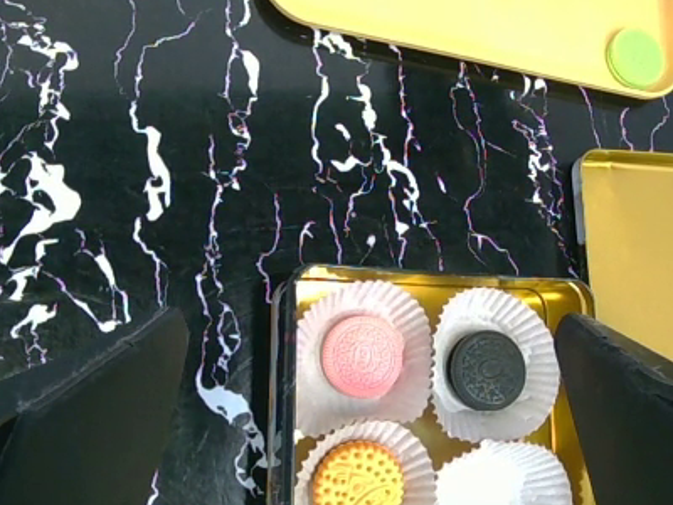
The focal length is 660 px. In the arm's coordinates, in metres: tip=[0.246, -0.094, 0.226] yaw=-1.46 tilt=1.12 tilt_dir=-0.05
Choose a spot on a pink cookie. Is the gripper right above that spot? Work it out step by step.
Pink cookie: at (364, 345)
Where the gripper would land: (247, 365)
Error right in the picture ≈ 0.060 m
Error up in the picture ≈ 0.012 m
Picture right, in the arm's axes = (cos(yaw), sin(yaw)) = (cos(-1.46), sin(-1.46)) = (0.111, -0.994)
Picture up, in the arm's axes = (-sin(yaw), cos(yaw)) = (0.994, 0.111)
Move = error right · picture right + error up · picture up = 0.060 · (0.111, -0.994) + 0.012 · (0.994, 0.111) = (0.019, -0.058) m
Target = tip + move = (0.246, -0.094) + (0.019, -0.058) = (0.265, -0.152) m
Length of the move = √(0.019² + (-0.058)²) = 0.061 m
Lined up (within 0.02 m)? 0.061 ≥ 0.02, so no
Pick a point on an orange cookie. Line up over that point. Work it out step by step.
Orange cookie: at (360, 473)
Where the gripper would land: (247, 365)
Error right in the picture ≈ 0.058 m
Error up in the picture ≈ -0.054 m
Picture right, in the arm's axes = (cos(yaw), sin(yaw)) = (cos(-1.46), sin(-1.46)) = (0.111, -0.994)
Picture up, in the arm's axes = (-sin(yaw), cos(yaw)) = (0.994, 0.111)
Move = error right · picture right + error up · picture up = 0.058 · (0.111, -0.994) + (-0.054) · (0.994, 0.111) = (-0.047, -0.064) m
Target = tip + move = (0.246, -0.094) + (-0.047, -0.064) = (0.199, -0.158) m
Length of the move = √((-0.047)² + (-0.064)²) = 0.079 m
Already lined up (within 0.02 m)? 0.079 ≥ 0.02, so no
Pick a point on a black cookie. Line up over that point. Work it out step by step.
Black cookie: at (487, 367)
Where the gripper would land: (247, 365)
Error right in the picture ≈ 0.133 m
Error up in the picture ≈ 0.002 m
Picture right, in the arm's axes = (cos(yaw), sin(yaw)) = (cos(-1.46), sin(-1.46)) = (0.111, -0.994)
Picture up, in the arm's axes = (-sin(yaw), cos(yaw)) = (0.994, 0.111)
Move = error right · picture right + error up · picture up = 0.133 · (0.111, -0.994) + 0.002 · (0.994, 0.111) = (0.017, -0.132) m
Target = tip + move = (0.246, -0.094) + (0.017, -0.132) = (0.263, -0.226) m
Length of the move = √(0.017² + (-0.132)²) = 0.133 m
Already lined up (within 0.02 m)? 0.133 ≥ 0.02, so no
